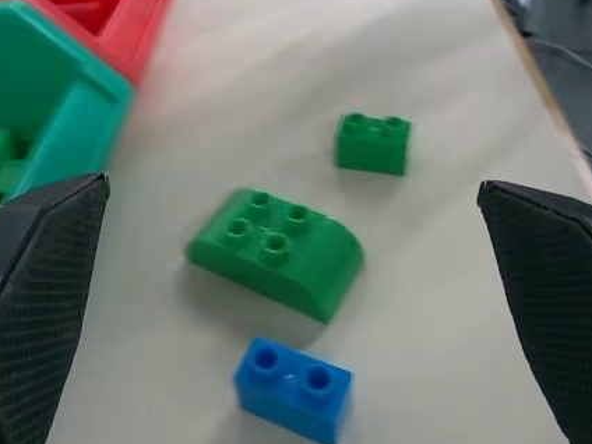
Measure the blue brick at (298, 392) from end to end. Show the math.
True size ≈ 3.2 cm
Edge pixels: (239, 367), (345, 412)
Apparent size = √((345 − 239)² + (412 − 367)²) = 115 px
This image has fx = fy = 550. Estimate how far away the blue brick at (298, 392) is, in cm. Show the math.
Depth = focal length × true size / apparent size = 550 × 3.2 / 115 = 15.3 cm
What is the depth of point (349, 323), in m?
0.193
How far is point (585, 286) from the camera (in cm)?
7.0
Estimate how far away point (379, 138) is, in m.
0.239
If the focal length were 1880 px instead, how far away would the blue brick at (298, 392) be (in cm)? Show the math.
Depth = focal length × true size / apparent size = 1880 × 3.2 / 115 = 52.3 cm
